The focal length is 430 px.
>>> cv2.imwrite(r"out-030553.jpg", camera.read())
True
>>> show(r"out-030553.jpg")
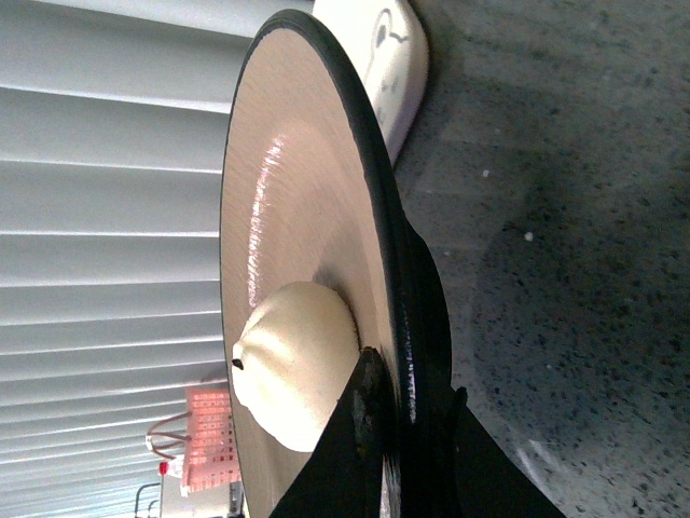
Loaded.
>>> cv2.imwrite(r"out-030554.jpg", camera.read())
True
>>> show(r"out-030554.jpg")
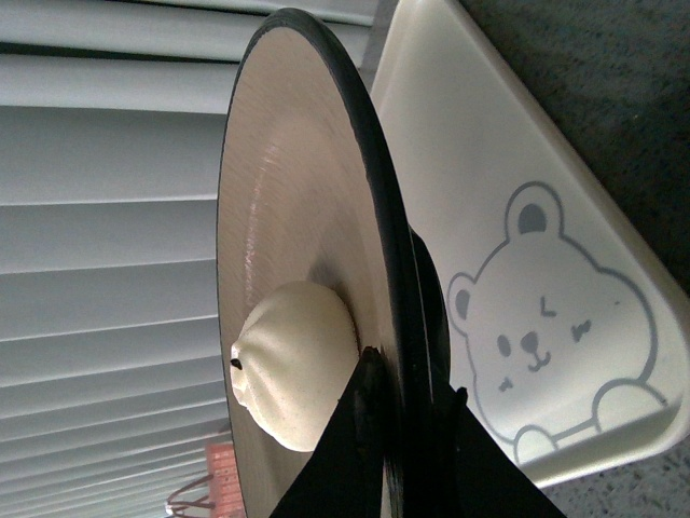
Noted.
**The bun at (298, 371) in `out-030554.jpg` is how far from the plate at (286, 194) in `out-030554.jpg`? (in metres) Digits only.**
0.084

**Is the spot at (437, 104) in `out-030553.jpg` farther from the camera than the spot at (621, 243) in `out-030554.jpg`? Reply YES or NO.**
YES.

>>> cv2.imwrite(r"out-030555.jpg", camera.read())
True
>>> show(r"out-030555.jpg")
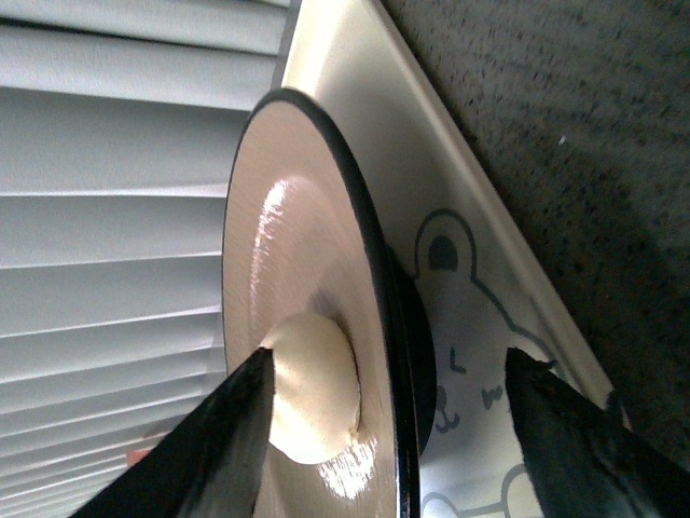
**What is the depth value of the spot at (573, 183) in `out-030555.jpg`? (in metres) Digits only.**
0.106

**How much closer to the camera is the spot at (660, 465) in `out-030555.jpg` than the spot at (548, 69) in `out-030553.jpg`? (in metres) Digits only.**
0.085

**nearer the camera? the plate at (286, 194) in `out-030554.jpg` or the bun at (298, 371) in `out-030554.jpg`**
bun

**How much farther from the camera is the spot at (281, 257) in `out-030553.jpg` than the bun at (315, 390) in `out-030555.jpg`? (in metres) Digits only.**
0.067

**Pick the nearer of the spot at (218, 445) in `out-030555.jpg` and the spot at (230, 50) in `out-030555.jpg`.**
spot at (218, 445) in `out-030555.jpg`

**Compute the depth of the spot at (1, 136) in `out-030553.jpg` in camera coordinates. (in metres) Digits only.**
0.553

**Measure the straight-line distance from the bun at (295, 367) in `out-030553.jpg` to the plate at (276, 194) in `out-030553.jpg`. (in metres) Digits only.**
0.096

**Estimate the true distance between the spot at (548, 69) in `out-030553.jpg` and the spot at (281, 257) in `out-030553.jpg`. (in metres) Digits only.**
0.140

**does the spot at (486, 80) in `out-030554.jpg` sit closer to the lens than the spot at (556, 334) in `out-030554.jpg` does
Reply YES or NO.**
NO.

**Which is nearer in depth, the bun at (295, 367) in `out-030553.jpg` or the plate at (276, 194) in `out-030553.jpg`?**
bun

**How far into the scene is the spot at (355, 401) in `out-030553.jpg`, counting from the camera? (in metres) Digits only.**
0.077

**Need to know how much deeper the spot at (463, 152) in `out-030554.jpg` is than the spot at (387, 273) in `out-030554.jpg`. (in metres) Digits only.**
0.152

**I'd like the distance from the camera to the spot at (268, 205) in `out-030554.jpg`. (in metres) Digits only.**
0.207

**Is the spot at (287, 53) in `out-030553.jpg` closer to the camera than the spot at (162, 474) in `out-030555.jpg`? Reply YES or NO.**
NO.

